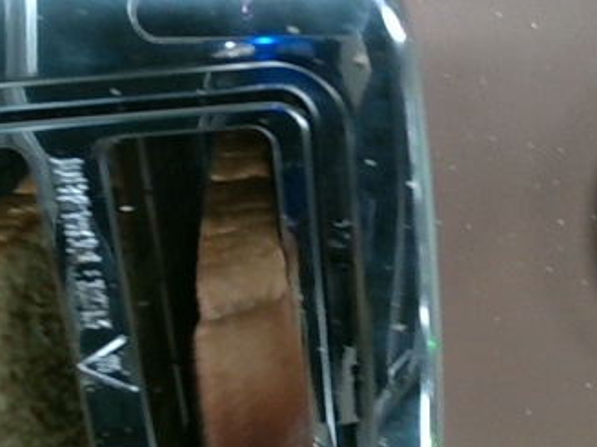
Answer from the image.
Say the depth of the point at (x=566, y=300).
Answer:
The point at (x=566, y=300) sits about 359mm away.
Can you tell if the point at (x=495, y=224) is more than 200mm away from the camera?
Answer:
Yes.
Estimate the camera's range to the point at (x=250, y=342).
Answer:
About 129mm.
